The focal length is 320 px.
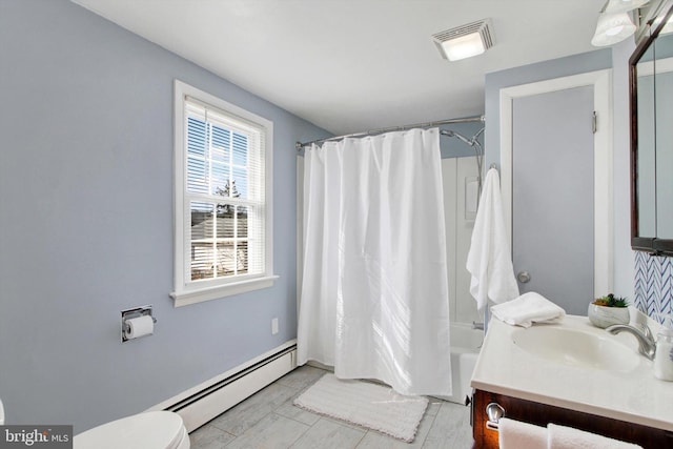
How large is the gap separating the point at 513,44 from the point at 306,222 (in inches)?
77.5

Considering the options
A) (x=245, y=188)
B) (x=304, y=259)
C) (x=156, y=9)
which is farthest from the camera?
(x=304, y=259)

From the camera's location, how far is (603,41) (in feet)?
4.48

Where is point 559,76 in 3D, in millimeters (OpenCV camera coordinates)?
(1347, -893, 1920)

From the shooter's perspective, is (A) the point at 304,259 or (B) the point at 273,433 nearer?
(B) the point at 273,433

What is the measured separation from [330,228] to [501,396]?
75.7 inches

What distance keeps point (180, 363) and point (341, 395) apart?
116 centimetres

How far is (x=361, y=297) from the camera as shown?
2.55m

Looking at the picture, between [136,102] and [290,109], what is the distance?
4.38 ft

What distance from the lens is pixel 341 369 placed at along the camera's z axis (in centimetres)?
255

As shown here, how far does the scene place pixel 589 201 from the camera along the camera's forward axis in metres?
1.81

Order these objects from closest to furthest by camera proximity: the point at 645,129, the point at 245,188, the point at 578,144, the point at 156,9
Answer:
the point at 645,129 < the point at 156,9 < the point at 578,144 < the point at 245,188

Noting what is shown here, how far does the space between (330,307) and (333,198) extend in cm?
94

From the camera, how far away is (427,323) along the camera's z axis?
230cm

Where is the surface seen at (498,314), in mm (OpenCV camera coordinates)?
(768, 427, 1506)

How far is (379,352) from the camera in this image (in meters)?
2.48

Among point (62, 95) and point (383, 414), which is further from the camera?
point (383, 414)

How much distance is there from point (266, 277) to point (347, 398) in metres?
1.09

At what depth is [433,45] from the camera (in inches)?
71.6

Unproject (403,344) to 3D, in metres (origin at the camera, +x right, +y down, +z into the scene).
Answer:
(0.49, 0.88, 2.34)

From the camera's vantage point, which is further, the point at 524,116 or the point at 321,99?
the point at 321,99

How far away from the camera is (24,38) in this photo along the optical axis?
1.34 meters

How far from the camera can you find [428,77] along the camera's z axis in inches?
87.4
